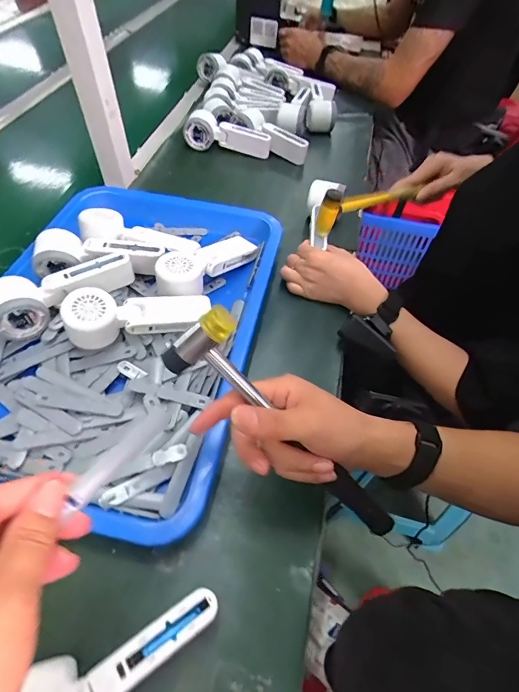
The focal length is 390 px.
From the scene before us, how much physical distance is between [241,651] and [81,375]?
0.312 meters

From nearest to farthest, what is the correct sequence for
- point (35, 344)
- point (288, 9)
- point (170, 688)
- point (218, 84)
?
point (170, 688) → point (35, 344) → point (218, 84) → point (288, 9)

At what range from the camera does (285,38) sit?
3.478 feet

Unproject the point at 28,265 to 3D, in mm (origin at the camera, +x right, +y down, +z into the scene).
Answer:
(-293, -102, 498)

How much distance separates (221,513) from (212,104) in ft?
2.608

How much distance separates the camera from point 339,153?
2.727 feet

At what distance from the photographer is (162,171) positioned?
0.715 meters

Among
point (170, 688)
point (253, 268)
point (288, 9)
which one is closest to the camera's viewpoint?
point (170, 688)

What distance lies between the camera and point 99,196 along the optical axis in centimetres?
61.1

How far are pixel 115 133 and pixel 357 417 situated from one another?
1.905ft

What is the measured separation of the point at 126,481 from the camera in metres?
0.365

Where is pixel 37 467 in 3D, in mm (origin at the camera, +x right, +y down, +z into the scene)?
(-214, 117, 378)

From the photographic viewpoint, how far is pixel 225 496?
1.281 feet

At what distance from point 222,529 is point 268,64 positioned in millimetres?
1079

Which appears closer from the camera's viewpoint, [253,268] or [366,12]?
[253,268]

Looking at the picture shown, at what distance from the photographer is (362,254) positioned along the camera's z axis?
1.385 meters

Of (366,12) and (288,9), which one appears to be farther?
(366,12)

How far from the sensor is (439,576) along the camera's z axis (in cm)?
102.5

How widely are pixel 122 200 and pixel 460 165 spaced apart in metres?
0.523

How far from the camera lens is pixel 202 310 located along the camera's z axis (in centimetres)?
48.8

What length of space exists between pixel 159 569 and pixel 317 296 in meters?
0.365

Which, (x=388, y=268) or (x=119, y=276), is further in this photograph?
(x=388, y=268)

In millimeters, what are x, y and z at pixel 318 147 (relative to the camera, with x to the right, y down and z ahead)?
(126, -426, 841)
